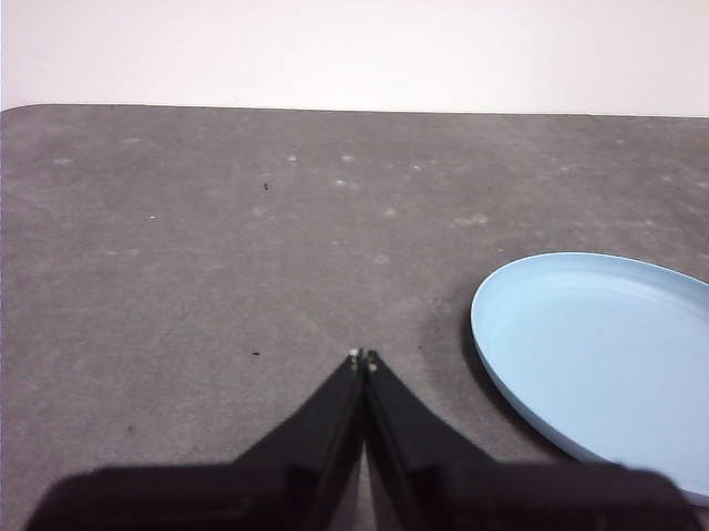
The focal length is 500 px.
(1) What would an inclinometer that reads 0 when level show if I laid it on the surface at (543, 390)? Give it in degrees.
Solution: 2
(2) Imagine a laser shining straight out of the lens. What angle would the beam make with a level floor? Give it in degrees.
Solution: 32
